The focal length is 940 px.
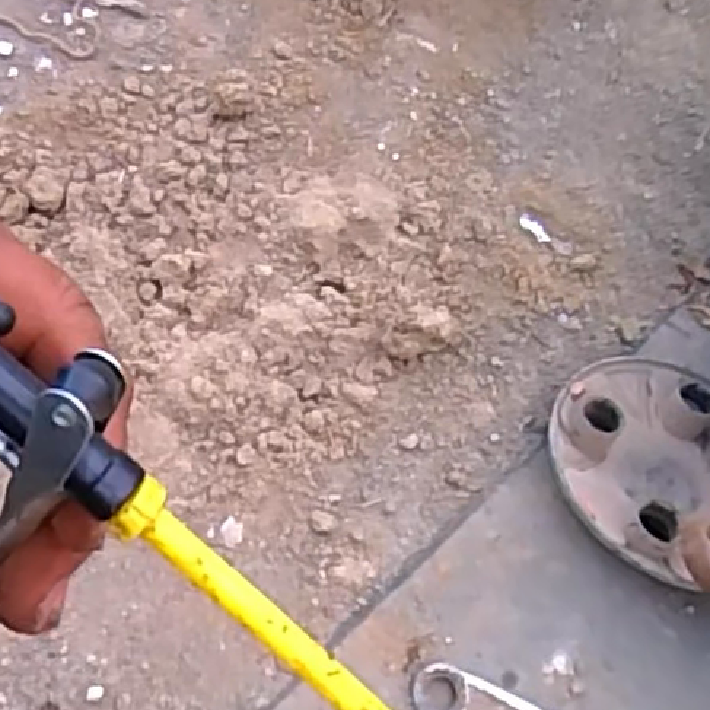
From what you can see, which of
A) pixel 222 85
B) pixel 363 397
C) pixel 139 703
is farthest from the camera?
pixel 222 85

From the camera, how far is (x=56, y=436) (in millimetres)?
158

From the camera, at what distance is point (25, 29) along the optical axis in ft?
2.471

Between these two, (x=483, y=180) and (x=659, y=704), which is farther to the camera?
(x=483, y=180)

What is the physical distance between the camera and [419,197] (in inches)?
27.37

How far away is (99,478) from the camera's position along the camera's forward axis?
0.554 feet

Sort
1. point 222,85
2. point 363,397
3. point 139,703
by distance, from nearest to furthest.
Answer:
point 139,703, point 363,397, point 222,85

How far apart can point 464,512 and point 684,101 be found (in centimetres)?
39.9

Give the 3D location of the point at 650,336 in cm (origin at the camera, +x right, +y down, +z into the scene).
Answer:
(19.9, -1.5, 65.8)

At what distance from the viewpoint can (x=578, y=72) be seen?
0.774 meters

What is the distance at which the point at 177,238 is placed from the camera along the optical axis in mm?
680

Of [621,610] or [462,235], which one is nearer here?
[621,610]

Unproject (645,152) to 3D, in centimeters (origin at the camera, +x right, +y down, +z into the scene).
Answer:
(22.6, -16.0, 74.3)

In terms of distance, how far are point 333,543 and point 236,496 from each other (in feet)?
0.219

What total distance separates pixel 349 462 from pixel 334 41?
36.7 cm

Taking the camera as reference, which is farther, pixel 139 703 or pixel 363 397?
pixel 363 397

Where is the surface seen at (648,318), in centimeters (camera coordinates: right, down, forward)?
(20.2, -2.7, 67.3)

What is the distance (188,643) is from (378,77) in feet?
1.490

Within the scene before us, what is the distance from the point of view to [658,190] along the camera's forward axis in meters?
0.730

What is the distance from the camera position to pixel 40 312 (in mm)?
185

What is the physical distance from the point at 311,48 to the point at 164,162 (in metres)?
0.166

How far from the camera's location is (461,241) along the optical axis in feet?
2.260

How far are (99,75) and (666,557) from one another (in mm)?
540
